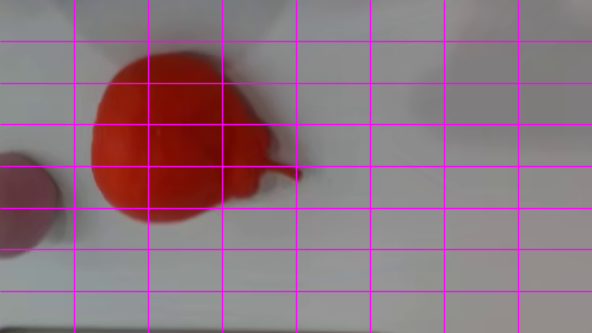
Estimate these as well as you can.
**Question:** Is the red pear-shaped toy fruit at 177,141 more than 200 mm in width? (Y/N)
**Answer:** N

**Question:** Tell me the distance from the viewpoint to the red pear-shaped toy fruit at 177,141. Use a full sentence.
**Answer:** Along the camera's viewing axis, the red pear-shaped toy fruit at 177,141 is 303 mm out.

